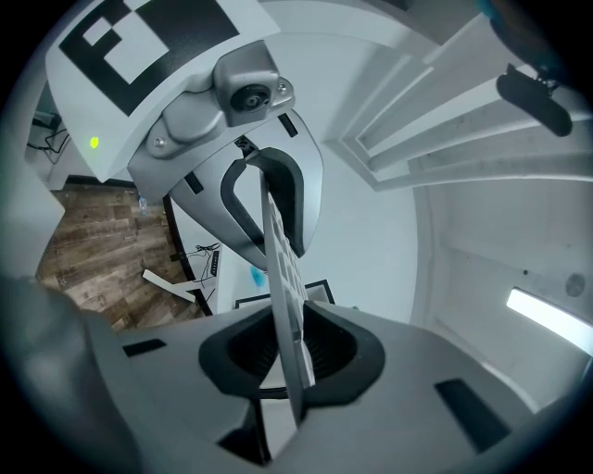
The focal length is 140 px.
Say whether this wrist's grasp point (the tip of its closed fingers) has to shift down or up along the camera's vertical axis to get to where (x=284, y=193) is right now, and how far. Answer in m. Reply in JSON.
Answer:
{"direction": "up", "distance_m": 0.087}

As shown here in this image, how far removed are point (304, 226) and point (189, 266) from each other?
1447 millimetres

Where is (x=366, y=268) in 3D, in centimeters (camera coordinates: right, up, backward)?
(66.0, -32.4, -123.9)

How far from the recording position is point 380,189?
3.617 ft

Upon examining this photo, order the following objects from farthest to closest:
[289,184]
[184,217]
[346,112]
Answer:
[184,217], [346,112], [289,184]

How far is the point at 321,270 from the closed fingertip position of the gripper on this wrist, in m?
1.109

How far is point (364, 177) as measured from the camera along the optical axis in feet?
3.672

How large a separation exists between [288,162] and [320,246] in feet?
3.518

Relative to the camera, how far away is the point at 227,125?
6.2cm

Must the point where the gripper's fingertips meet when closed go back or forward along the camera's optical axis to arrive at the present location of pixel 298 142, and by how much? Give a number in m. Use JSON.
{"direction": "back", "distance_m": 0.024}

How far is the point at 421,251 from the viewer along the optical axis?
1.382m

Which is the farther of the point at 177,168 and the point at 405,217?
the point at 405,217

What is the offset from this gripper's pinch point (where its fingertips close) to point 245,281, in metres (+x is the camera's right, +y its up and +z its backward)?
(-0.329, -0.255, -0.737)

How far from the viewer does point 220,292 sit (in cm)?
55.5

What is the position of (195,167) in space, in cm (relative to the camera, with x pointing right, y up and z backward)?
(-5.9, 3.9, -6.6)

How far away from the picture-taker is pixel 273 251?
10.0 cm

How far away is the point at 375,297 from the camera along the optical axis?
133.5 centimetres

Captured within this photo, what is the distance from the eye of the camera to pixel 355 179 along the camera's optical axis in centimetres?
111.0

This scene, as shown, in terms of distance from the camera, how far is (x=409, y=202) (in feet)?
4.046

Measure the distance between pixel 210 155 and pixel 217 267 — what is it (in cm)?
67.4

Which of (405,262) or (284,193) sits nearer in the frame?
(284,193)

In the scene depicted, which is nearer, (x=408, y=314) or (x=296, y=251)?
(x=296, y=251)

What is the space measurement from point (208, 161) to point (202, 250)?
2.991 feet

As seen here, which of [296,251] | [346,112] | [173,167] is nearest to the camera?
[173,167]

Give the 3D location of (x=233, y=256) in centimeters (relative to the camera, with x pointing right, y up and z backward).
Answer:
(-37.5, -13.5, -78.1)

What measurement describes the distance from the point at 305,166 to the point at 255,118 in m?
0.044

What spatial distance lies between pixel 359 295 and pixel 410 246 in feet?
2.653
